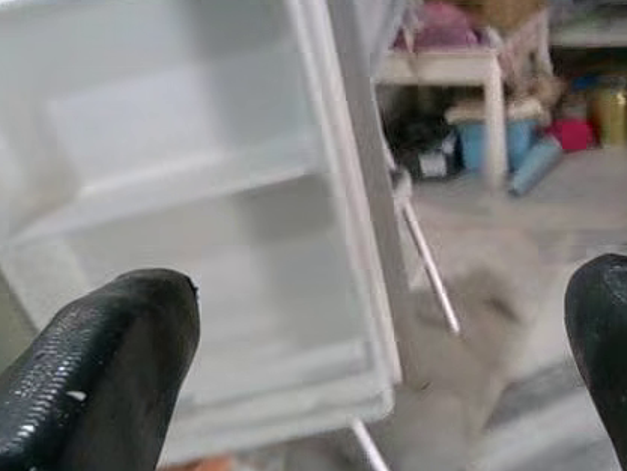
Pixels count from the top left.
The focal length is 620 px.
What distance separates point (402, 455) from the camera? No need to be exact. Spell it out. Answer: One hundred four centimetres
For this photo, is the door shelves at (188, 179) or point (352, 307) closer to the camera? Answer: The door shelves at (188, 179)
distance from point (402, 455) to the door shelves at (188, 179)? No need to be exact. Spell it out. Answer: Sixty-six centimetres
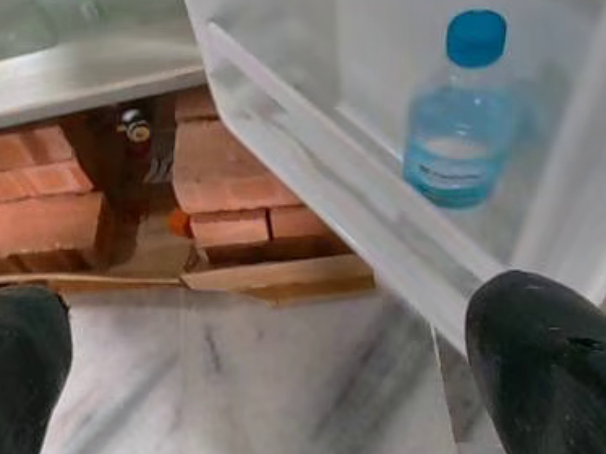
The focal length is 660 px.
What distance separates point (486, 164) from the camera? No need to be exact. Spell it out. Answer: Forty centimetres
For this photo, is point (25, 329) or point (107, 297) closer to the camera? Answer: Point (25, 329)
distance from point (264, 294) to point (486, 164)? No need to be exact. Spell it out. Answer: Fifty centimetres
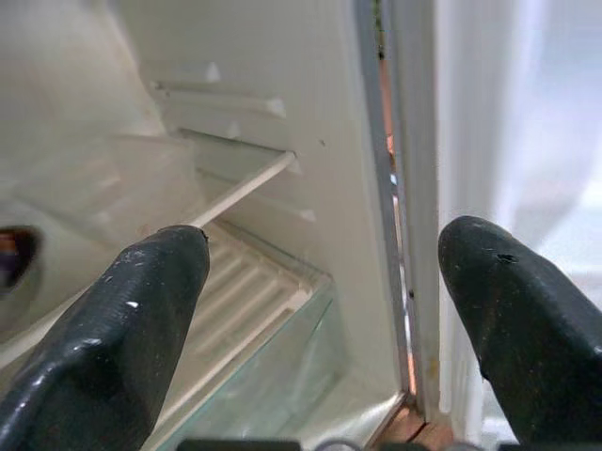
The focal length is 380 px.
What distance separates the white ribbed shelf at (240, 290) from the camera? No need to be exact. Spell it out. Answer: Forty-eight centimetres
For this photo, is point (357, 147) or point (271, 247) closer to the camera? Answer: Point (357, 147)
distance from the white ribbed shelf at (240, 290) to point (246, 95)? No need to be exact. Spell it out. Answer: Twenty-four centimetres
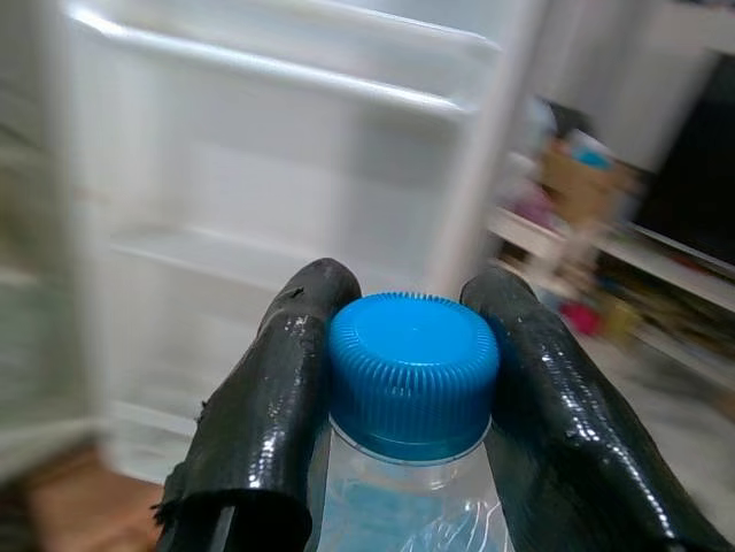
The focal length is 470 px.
What distance separates the ribbed blue cap at (414, 374) from the camera? No need to be exact. Spell it out. Answer: Seven centimetres
For this photo, is point (141, 416) or point (510, 337) closer to the camera? Answer: Point (510, 337)
distance from point (384, 518) to the ribbed blue cap at (414, 374)? No need to be exact. Spell it out. Answer: Four centimetres
